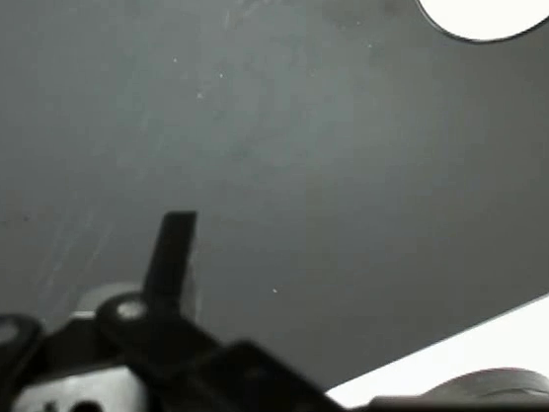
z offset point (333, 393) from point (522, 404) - 0.533 m
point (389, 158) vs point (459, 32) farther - point (389, 158)
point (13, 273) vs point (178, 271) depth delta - 0.367 m
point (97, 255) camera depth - 0.501 m
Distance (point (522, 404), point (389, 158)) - 0.408 m
